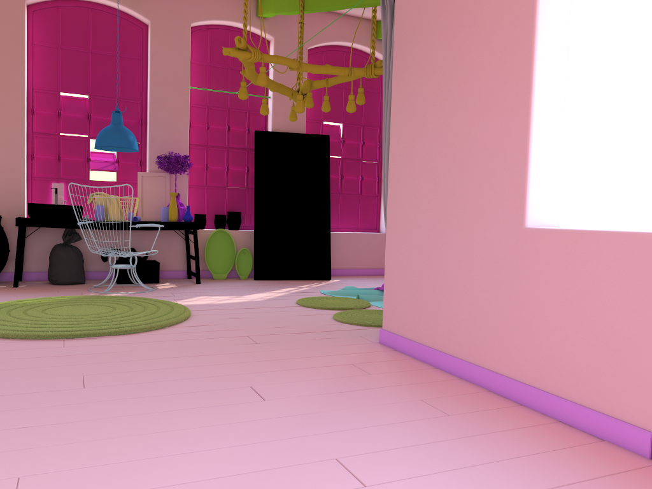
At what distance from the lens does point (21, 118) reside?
7.12m

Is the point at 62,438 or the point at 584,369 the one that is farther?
the point at 584,369

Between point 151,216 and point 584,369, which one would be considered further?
point 151,216

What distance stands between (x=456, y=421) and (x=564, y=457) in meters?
0.52

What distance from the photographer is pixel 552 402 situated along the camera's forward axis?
2766 millimetres

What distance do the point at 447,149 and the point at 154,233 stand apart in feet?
17.6

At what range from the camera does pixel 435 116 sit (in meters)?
3.68

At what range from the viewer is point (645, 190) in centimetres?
344

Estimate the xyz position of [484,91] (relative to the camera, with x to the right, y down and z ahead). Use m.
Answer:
(0.91, -0.92, 3.25)

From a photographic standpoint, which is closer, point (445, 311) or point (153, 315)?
point (445, 311)

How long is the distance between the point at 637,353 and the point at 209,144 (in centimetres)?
699

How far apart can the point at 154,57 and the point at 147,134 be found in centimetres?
104

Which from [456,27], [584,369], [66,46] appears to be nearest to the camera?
[584,369]

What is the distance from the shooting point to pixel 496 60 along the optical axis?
10.4ft

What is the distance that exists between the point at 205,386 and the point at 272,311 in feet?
8.10

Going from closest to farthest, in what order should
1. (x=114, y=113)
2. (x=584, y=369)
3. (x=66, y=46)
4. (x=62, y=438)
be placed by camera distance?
(x=62, y=438)
(x=584, y=369)
(x=114, y=113)
(x=66, y=46)

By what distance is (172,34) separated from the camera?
7.81m

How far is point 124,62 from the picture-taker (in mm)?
7783

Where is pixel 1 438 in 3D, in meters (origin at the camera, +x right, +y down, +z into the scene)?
(-1.32, 0.76, 2.30)

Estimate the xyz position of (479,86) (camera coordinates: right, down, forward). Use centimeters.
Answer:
(89, -96, 329)

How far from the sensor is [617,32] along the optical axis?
325cm

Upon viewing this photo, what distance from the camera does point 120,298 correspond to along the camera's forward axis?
5.68m

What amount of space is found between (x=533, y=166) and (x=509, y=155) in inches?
6.3
